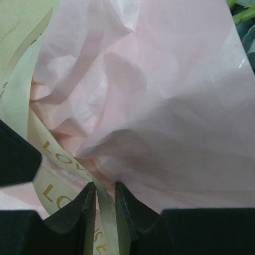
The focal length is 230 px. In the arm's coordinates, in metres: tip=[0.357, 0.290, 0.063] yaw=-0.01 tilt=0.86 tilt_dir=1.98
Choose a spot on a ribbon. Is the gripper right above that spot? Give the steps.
Ribbon: pixel (15, 100)
Spot straight below the gripper: (105, 187)
Offset right in the image ≈ -0.042 m
Offset up in the image ≈ 0.054 m
Image right, in the arm's axes = (cos(yaw), sin(yaw)) = (cos(-0.01), sin(-0.01)) = (1.000, -0.010)
Image up, in the arm's axes = (-sin(yaw), cos(yaw)) = (0.010, 1.000)
Move = offset right × image right + offset up × image up = -0.042 × (1.000, -0.010) + 0.054 × (0.010, 1.000) = (-0.041, 0.054) m
Target = tip + move = (0.357, 0.290) + (-0.041, 0.054) = (0.316, 0.344) m
Length of the move = √((-0.041)² + 0.054²) = 0.068 m
Lined up (within 0.02 m)? 0.068 ≥ 0.02, so no
